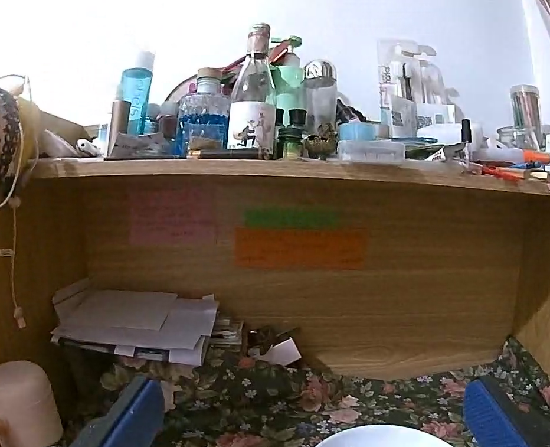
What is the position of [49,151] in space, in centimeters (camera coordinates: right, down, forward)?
(-25.9, -9.1, 35.4)

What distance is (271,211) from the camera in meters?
0.565

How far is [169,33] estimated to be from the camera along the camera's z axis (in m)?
0.562

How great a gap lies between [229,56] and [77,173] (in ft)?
1.118

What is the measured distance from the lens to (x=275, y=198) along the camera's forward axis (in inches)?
22.18

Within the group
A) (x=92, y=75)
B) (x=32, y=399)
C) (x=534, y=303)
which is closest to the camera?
(x=32, y=399)

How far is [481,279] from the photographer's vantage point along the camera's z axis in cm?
57.3

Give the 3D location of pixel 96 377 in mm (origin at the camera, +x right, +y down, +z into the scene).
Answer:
(-264, 209, 443)

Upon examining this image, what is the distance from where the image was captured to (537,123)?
1.577ft

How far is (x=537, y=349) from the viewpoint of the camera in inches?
19.07

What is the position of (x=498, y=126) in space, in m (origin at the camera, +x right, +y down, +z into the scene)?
(0.408, -0.198, 0.569)

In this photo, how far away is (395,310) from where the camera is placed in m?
0.576

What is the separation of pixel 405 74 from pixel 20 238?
1.896 feet

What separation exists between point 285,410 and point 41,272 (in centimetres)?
40.0

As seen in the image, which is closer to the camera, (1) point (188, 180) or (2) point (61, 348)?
(2) point (61, 348)

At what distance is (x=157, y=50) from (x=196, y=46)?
70 mm

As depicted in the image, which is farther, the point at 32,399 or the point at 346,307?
the point at 346,307

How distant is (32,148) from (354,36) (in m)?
0.518

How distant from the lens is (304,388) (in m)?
0.484

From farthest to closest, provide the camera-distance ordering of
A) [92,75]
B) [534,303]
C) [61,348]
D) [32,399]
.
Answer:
[92,75], [534,303], [61,348], [32,399]

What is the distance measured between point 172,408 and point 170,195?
318mm

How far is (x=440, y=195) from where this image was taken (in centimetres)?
56.5

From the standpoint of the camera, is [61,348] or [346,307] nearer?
[61,348]
